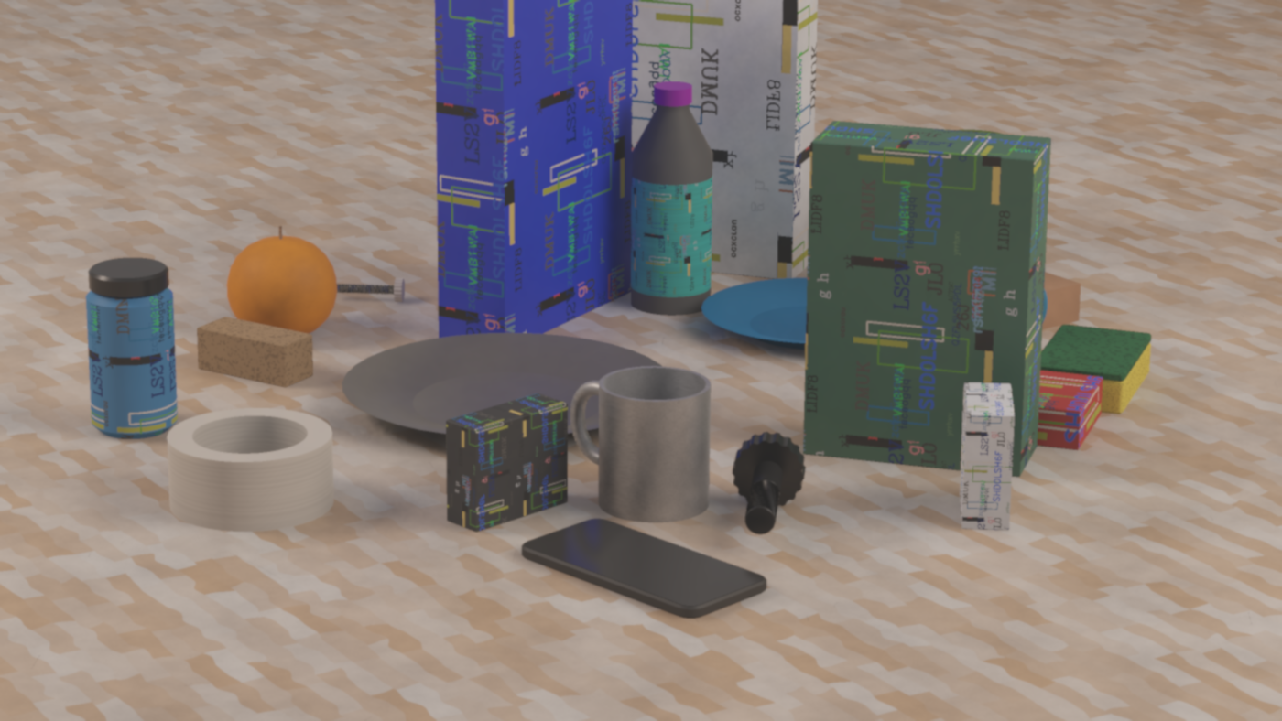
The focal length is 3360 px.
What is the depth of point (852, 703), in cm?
192.7
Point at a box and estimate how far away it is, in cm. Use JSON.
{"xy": [921, 288], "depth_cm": 227.0}
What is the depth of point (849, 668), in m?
1.975
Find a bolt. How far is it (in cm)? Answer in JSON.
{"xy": [376, 289], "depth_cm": 266.4}
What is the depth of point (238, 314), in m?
2.549
